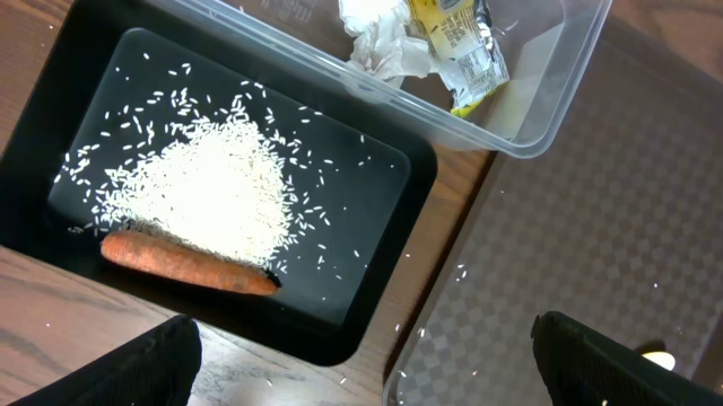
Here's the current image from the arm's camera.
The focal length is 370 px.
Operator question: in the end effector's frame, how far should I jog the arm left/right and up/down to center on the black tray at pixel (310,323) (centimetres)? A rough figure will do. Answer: left 4 and down 15
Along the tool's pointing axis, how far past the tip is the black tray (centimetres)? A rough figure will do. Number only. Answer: 16
